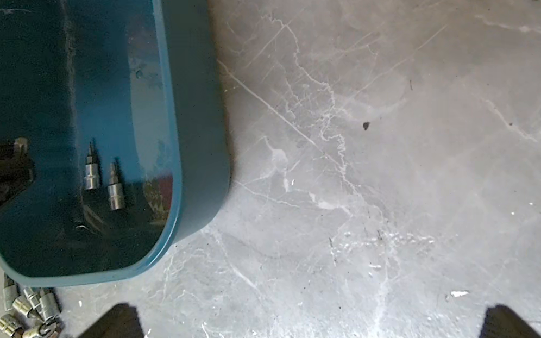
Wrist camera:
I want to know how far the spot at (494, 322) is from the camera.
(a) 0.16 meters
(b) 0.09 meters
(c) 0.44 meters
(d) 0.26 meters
(b) 0.09 meters

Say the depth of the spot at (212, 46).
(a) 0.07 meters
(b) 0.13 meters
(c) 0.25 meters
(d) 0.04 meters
(c) 0.25 meters

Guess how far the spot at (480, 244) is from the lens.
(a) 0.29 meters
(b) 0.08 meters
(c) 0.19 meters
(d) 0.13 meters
(c) 0.19 meters

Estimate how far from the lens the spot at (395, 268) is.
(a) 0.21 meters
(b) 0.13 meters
(a) 0.21 meters

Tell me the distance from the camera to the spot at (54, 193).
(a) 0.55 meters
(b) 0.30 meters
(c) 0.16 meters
(b) 0.30 meters

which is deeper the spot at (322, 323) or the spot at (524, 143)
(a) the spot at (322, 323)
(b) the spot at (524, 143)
(a) the spot at (322, 323)

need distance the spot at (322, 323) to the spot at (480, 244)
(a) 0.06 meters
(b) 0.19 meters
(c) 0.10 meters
(c) 0.10 meters

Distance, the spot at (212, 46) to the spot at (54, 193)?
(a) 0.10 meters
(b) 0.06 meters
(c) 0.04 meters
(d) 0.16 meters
(d) 0.16 meters

